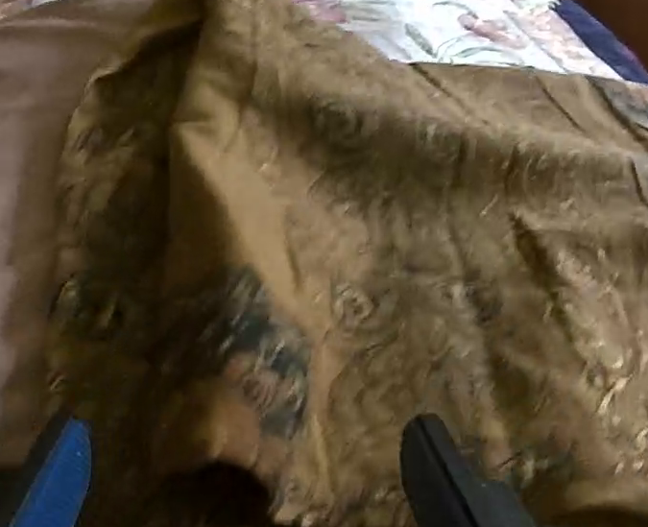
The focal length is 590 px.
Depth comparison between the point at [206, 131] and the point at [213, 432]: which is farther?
The point at [206, 131].
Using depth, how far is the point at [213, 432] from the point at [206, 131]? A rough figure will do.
0.10 meters.
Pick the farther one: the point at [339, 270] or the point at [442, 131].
The point at [442, 131].
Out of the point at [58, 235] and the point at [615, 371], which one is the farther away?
The point at [615, 371].
